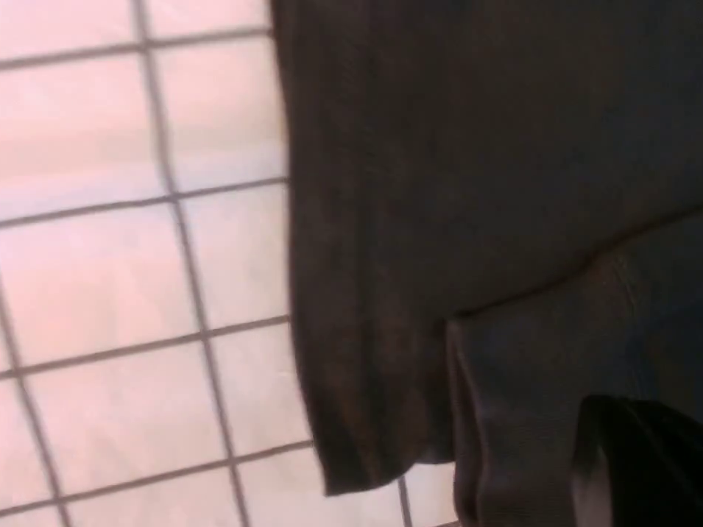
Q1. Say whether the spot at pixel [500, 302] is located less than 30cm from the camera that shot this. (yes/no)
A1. Yes

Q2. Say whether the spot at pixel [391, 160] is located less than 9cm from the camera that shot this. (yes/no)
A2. No

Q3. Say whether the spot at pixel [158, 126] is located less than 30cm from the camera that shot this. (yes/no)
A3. Yes

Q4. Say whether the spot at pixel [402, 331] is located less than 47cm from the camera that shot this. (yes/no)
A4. Yes

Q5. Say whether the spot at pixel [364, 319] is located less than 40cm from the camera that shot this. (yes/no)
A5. Yes

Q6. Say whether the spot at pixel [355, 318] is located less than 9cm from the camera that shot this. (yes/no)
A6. No

